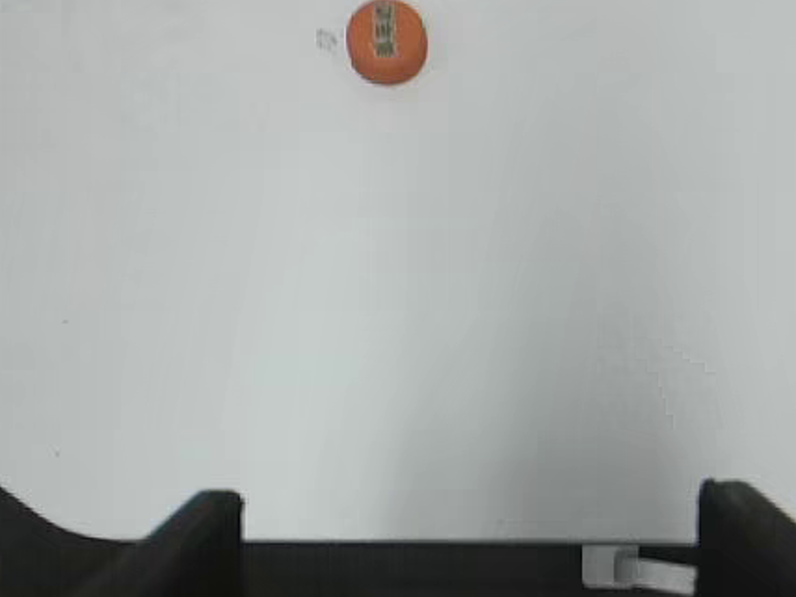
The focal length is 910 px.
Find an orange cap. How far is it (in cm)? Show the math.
Location: (385, 36)
Endpoints: (348, 40), (426, 40)
Apparent size = 426 − 348 = 78 px
Actual size ≈ 2.8 cm
Distance = focal length × actual size / apparent size = 910 × 2.8 / 78 = 32.7 cm
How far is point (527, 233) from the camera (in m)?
0.327
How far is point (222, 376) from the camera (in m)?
0.313
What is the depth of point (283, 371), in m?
0.314
